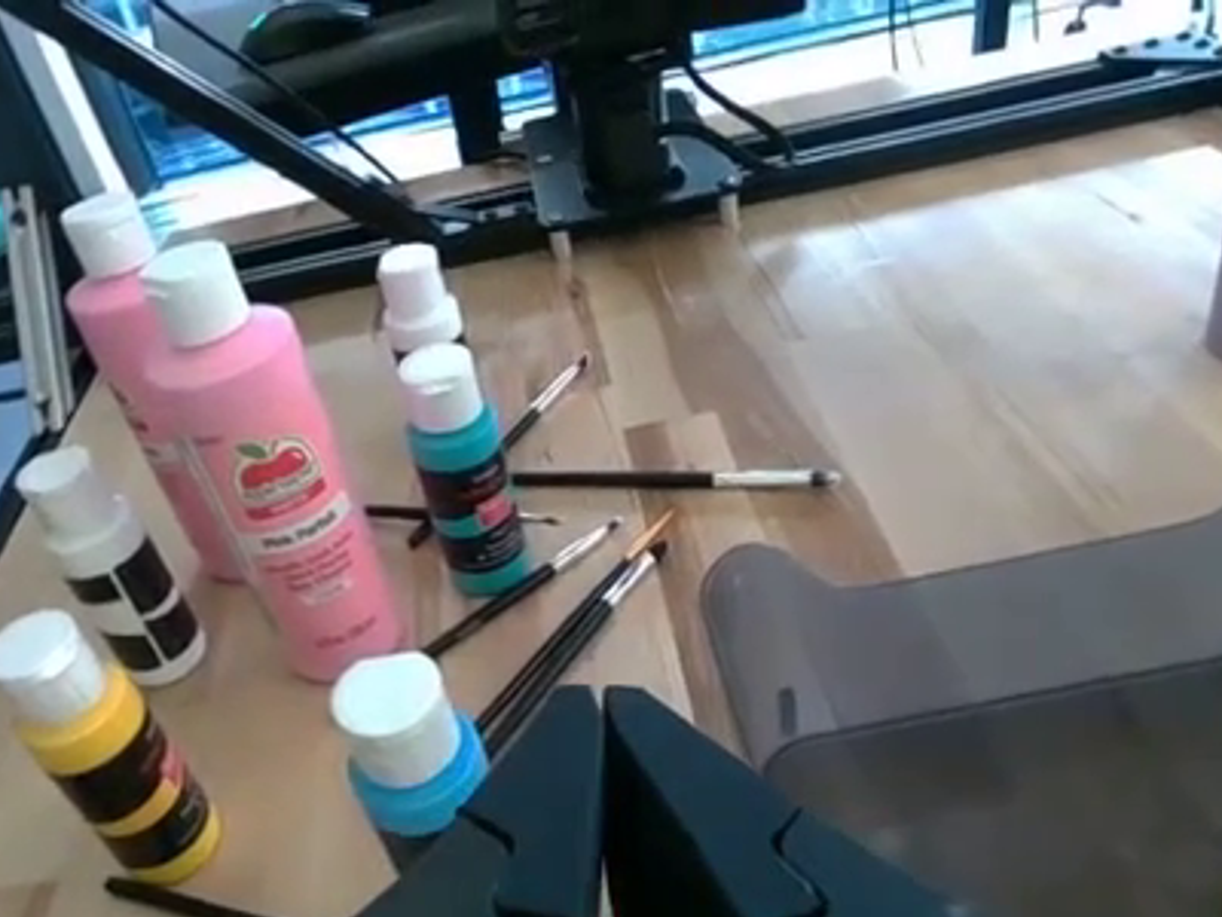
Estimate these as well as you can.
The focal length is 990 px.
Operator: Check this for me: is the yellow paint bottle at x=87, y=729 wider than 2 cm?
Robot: Yes
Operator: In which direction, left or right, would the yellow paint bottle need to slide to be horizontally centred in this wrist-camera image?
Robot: Right
